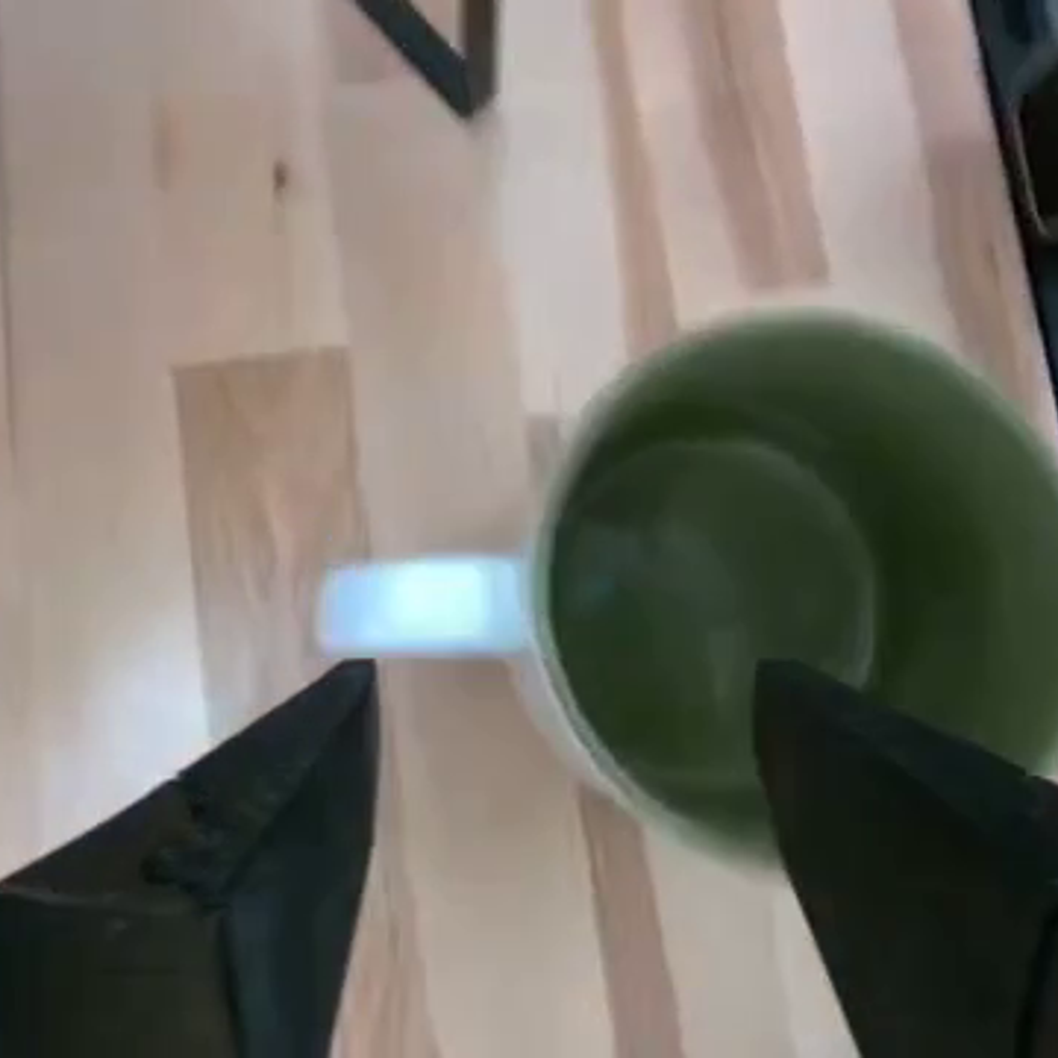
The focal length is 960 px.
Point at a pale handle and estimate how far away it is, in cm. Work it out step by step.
Position in the image: (412, 601)
Endpoints: (420, 559), (422, 656)
Size in the image = √((422 - 420)² + (656 - 559)²) = 97 px
Physical size ≈ 2.4 cm
Depth = focal length · physical size / size in the image = 960 · 2.4 / 97 = 23.8 cm
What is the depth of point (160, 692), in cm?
23.3
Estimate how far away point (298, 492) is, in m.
0.240
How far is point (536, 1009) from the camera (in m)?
0.223
